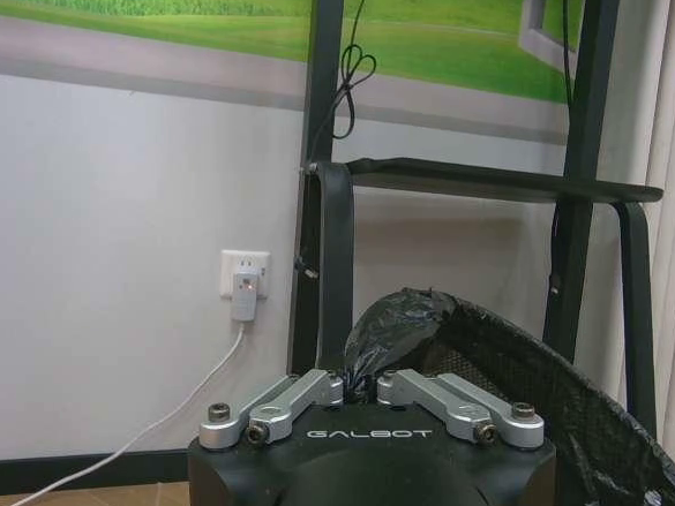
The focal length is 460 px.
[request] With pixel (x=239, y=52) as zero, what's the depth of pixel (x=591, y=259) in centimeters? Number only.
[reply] 15.9
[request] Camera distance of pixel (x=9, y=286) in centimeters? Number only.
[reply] 72.9
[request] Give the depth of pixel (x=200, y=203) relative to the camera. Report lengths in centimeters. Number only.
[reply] 79.3
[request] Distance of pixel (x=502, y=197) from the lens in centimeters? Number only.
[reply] 81.3
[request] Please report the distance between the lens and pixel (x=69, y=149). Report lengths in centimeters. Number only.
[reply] 73.0
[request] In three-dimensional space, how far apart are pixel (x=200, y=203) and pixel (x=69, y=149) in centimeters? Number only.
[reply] 22.0
